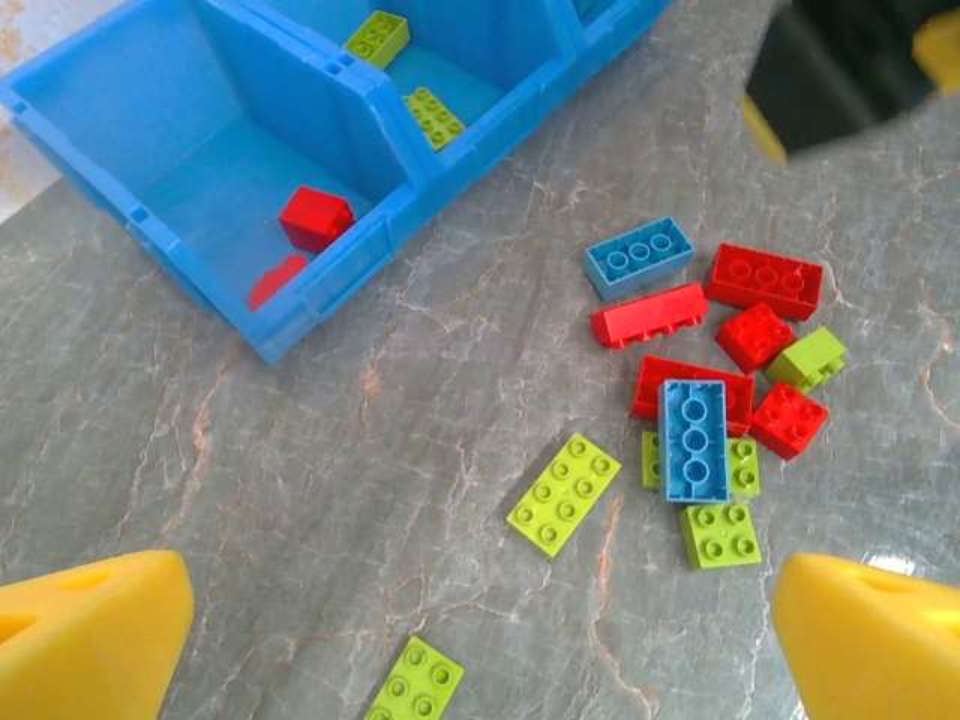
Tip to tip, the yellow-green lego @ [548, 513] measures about 6 centimetres.
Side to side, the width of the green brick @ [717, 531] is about 3 centimetres.
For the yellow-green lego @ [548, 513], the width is 3 centimetres.
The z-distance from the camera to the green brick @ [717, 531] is 31 centimetres.
